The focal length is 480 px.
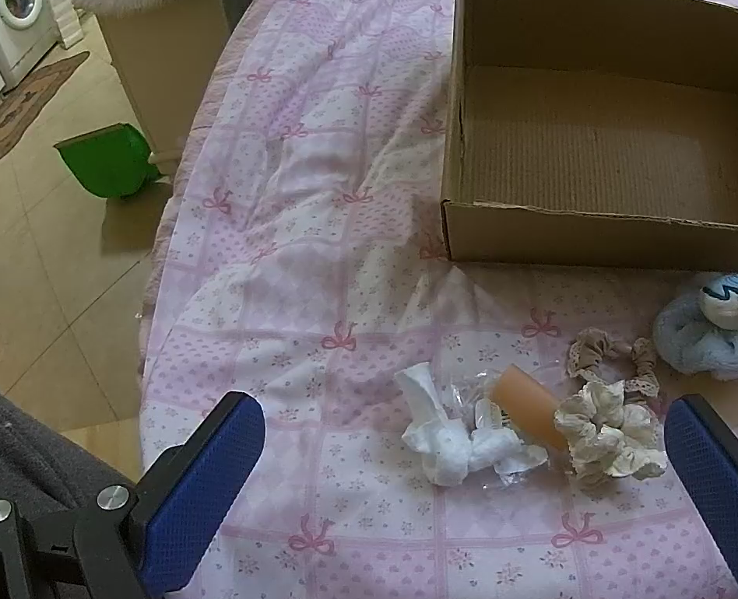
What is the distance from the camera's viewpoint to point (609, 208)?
314 millimetres

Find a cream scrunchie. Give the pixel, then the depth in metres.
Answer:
[606, 430], 0.200 metres

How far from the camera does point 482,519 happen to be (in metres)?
0.216

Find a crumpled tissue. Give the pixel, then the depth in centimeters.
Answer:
[447,430], 22.7 centimeters

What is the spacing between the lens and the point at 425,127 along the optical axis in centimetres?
38.9

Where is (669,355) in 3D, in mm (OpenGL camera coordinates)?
(170, -36, -235)

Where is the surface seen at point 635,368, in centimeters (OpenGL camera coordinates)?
(15.6, -4.4, -25.2)

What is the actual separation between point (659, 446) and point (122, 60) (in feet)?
3.440

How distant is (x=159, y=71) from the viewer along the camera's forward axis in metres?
0.814

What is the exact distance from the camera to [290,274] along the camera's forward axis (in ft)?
1.051

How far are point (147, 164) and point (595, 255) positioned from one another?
1091mm

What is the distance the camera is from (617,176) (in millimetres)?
318

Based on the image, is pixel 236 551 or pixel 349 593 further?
pixel 236 551

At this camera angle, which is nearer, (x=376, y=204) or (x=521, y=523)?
(x=521, y=523)

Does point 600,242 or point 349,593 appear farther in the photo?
point 600,242

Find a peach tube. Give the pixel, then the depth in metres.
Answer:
(532, 411), 0.229 metres

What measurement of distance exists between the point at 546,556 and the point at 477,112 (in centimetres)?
31.8

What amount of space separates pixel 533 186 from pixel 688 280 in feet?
0.439

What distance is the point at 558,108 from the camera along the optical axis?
34.2 centimetres

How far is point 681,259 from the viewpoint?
260 millimetres
